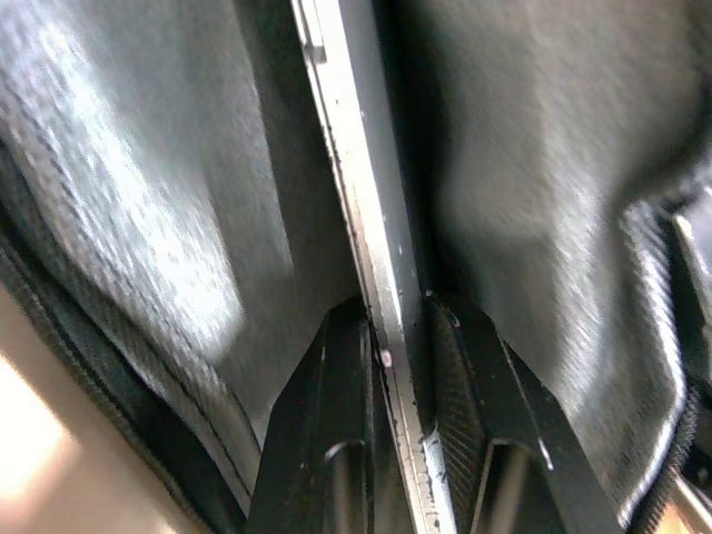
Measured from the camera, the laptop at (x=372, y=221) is 2.7 inches away.
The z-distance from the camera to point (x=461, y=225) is 3.4 inches.
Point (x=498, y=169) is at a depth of 2.9 inches.
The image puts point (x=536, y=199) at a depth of 2.7 inches.
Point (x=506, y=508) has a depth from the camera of 2.5 inches.
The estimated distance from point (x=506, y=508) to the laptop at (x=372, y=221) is 1.8 inches.
